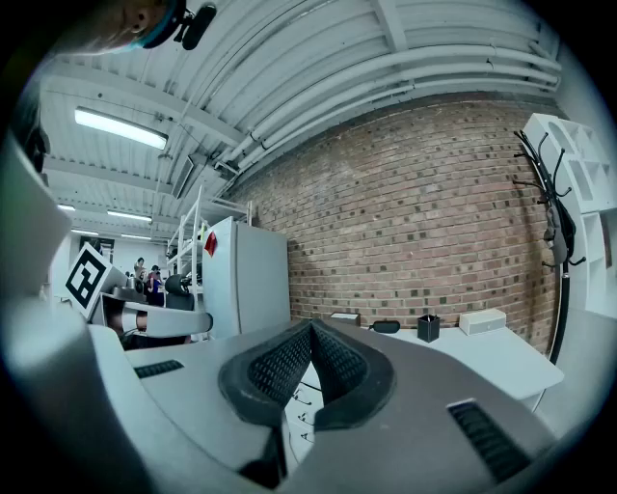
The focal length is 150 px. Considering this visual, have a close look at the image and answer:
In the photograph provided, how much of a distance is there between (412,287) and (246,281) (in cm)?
105.1

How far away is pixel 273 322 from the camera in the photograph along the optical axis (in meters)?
1.008

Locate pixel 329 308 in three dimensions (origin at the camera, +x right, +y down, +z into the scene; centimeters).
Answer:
(14.3, 46.6, 107.4)

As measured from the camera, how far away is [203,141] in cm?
144.5

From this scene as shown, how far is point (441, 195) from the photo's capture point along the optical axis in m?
0.719

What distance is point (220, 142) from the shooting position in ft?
5.043

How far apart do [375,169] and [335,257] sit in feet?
2.419

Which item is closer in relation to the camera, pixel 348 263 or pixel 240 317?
pixel 240 317

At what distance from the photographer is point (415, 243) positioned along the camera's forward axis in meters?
0.798

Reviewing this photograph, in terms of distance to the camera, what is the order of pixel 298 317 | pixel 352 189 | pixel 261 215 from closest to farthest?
pixel 352 189 < pixel 298 317 < pixel 261 215

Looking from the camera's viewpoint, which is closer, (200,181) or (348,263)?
(348,263)

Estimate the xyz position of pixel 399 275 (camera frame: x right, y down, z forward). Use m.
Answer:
(0.566, 0.175, 0.837)

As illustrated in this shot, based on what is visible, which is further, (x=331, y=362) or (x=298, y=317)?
(x=298, y=317)

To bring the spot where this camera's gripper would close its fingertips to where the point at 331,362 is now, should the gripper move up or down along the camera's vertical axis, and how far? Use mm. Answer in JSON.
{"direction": "down", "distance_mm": 21}

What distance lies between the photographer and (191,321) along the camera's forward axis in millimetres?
122

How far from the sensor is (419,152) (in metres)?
0.789

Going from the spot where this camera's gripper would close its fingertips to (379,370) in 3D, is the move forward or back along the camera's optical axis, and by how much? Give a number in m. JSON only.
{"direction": "back", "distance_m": 0.058}

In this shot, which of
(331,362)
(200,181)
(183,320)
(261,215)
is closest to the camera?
(331,362)

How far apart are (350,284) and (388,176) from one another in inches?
32.75

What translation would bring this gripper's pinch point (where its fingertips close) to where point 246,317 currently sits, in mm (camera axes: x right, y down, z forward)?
(-403, 391, 724)

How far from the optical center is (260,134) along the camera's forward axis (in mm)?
1213

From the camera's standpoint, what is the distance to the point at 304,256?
4.084ft

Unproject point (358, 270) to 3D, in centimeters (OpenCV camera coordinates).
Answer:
(33.2, 15.9, 98.6)

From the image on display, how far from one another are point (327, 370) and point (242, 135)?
2.213 meters

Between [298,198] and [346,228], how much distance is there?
578 millimetres

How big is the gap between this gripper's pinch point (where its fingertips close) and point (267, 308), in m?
1.008

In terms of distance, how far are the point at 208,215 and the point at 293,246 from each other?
114.4 cm
